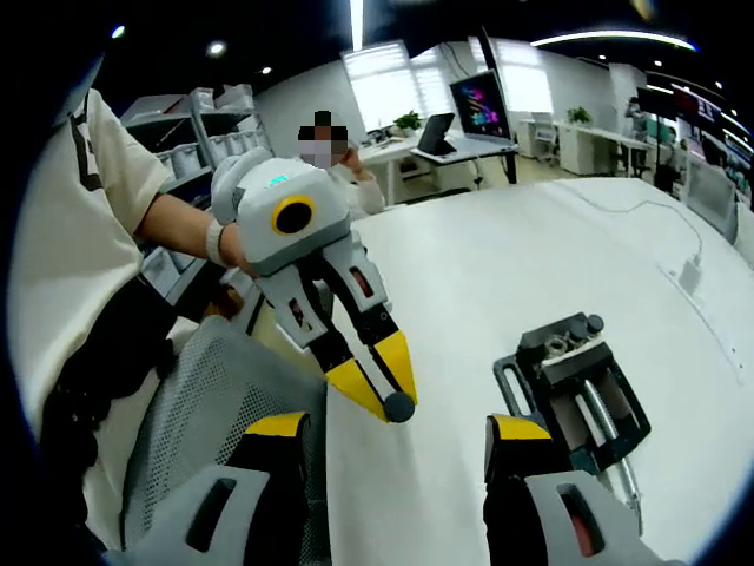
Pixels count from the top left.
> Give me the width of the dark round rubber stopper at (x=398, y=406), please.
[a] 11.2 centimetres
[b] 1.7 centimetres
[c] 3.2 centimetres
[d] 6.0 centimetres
[b]
